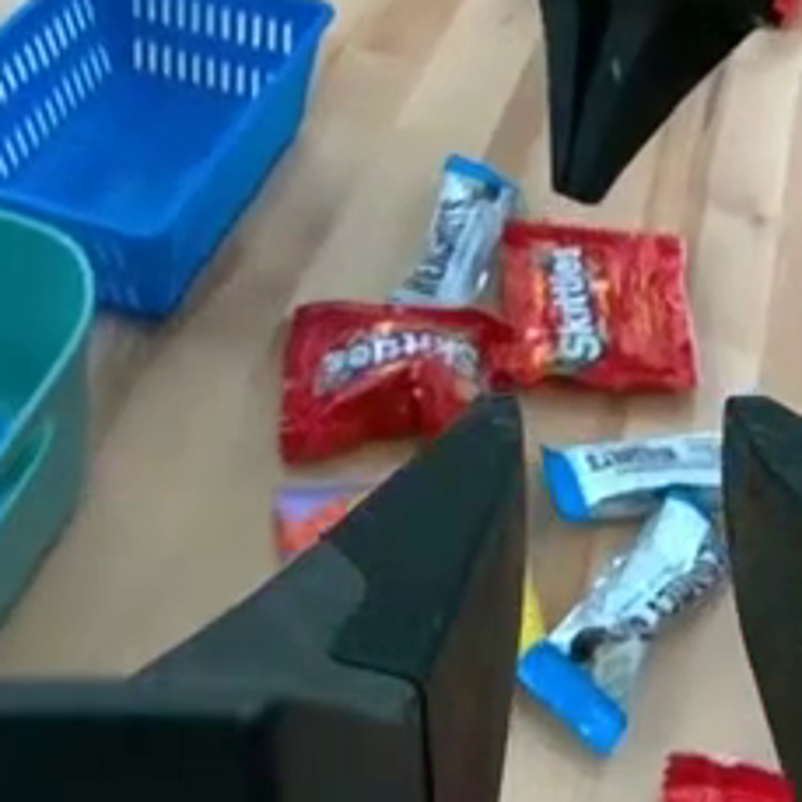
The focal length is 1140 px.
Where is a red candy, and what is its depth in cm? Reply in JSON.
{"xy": [597, 281], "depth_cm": 42.9}
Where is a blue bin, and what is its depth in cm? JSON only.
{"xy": [113, 117], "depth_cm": 48.1}
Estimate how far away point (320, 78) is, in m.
0.522
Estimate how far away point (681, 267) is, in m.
0.443
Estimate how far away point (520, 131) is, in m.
0.512
